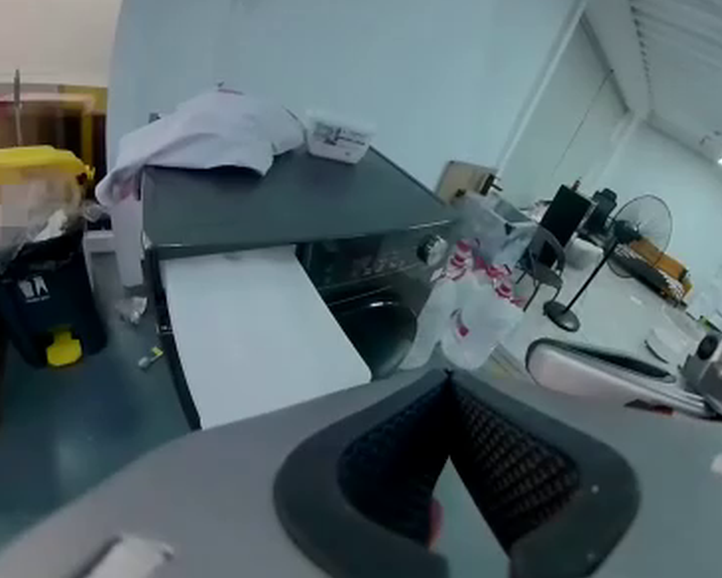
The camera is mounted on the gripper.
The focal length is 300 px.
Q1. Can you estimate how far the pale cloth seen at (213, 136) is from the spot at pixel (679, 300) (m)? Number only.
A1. 6.480

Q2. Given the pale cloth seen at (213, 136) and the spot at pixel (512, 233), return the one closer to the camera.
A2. pale cloth seen at (213, 136)

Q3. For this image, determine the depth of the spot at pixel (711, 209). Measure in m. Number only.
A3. 2.756

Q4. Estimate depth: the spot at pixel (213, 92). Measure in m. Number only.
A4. 0.556

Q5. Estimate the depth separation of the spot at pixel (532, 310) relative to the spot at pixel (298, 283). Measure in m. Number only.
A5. 2.024

